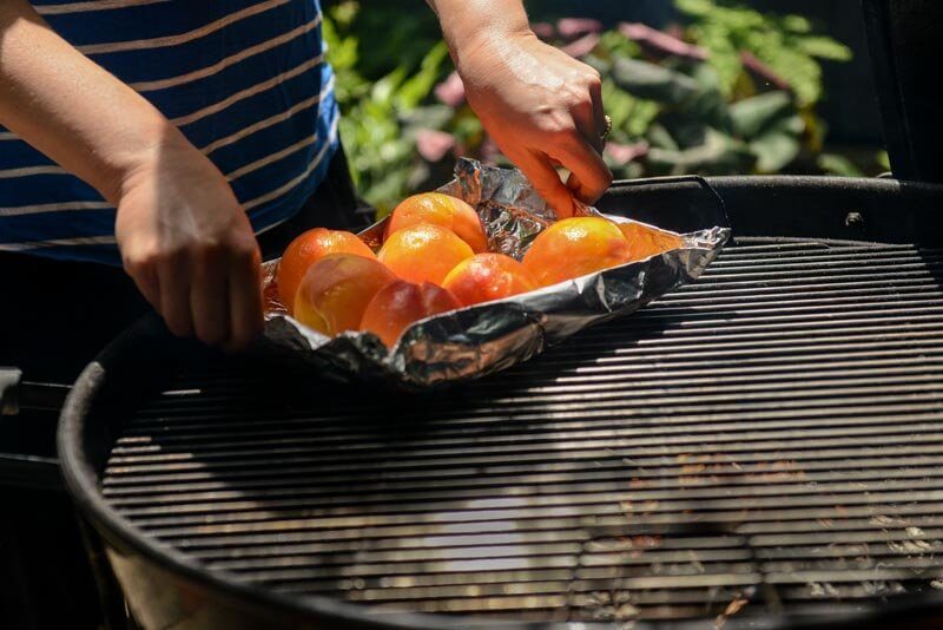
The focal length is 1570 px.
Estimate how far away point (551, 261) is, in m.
1.010
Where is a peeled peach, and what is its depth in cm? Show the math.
Location: (575, 249)
Opposite edges: (523, 263), (625, 237)
Size in the image = √((625 − 523)² + (263 − 237)²) = 105 px
Real size ≈ 6.7 cm
Depth = focal length × real size / size in the image = 1570 × 6.7 / 105 = 100.2 cm
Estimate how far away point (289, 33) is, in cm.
117.8
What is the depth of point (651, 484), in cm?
86.6
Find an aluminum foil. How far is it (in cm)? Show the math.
Location: (499, 319)
Opposite edges: (262, 350), (729, 230)
Size in the image = √((729 − 262)² + (350 − 230)²) = 482 px
Real size ≈ 29.7 cm
Depth = focal length × real size / size in the image = 1570 × 29.7 / 482 = 96.7 cm
